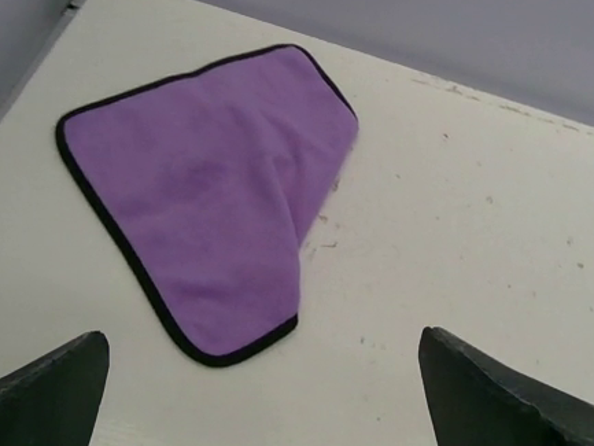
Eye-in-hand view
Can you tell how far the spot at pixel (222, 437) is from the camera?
Approximately 374 mm.

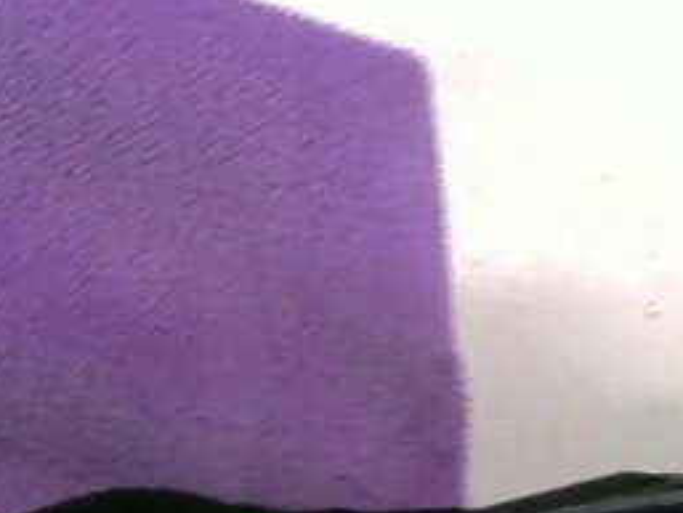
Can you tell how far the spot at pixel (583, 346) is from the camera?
Approximately 245 mm.

